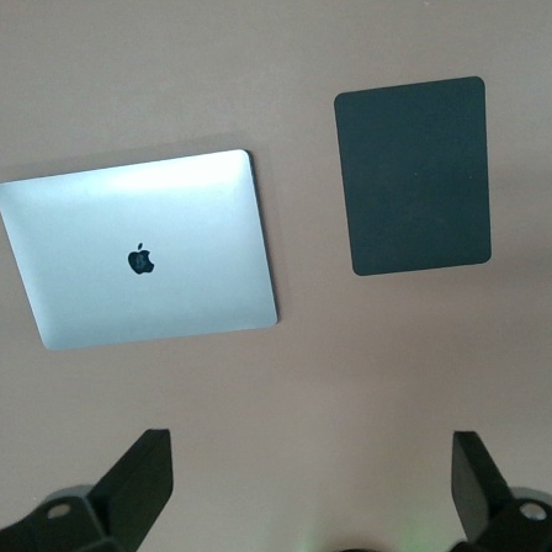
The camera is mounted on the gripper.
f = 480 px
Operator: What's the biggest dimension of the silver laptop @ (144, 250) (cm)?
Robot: 30.6
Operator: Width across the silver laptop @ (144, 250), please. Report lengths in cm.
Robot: 21.1
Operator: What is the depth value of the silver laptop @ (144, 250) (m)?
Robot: 0.567
